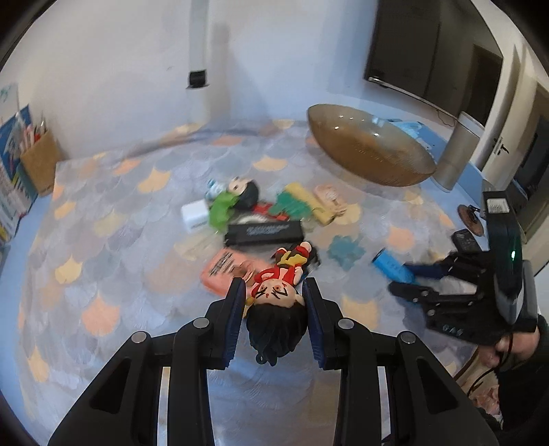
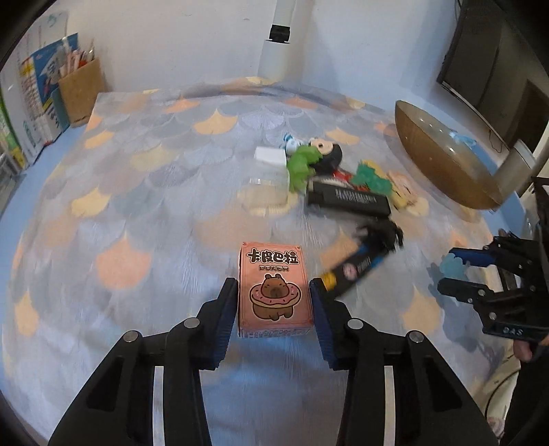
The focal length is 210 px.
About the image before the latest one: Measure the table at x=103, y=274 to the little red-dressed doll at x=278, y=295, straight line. approximately 0.211 meters
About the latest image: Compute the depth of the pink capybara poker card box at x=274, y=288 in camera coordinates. approximately 0.110 meters
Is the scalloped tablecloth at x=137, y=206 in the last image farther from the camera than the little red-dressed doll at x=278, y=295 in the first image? yes
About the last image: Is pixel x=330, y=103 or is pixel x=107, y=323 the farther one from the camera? pixel x=330, y=103
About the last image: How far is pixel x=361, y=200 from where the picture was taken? approximately 0.173 meters
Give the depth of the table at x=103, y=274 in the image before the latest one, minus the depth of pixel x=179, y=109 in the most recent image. -0.079 meters
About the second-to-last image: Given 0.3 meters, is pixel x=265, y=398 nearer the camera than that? yes
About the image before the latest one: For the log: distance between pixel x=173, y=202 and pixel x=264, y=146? approximately 0.197 meters
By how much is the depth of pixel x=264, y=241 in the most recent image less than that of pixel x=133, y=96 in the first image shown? 0.129 meters
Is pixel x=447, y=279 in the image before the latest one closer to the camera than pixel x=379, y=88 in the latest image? yes
